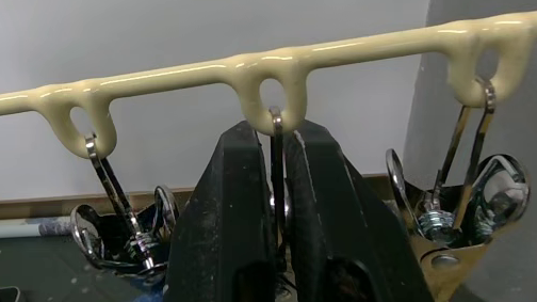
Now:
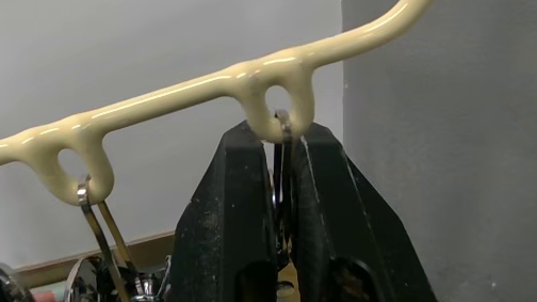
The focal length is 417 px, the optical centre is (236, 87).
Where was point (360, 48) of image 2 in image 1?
moved
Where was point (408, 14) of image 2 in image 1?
moved
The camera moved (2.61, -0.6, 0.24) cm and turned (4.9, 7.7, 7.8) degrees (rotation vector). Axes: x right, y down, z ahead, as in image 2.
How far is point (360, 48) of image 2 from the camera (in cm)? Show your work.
Same point in image 1: it moved, so can't triangulate
Estimated depth ~ 8.4 cm
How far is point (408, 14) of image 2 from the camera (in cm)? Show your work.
Same point in image 1: it moved, so can't triangulate
Estimated depth ~ 7.9 cm
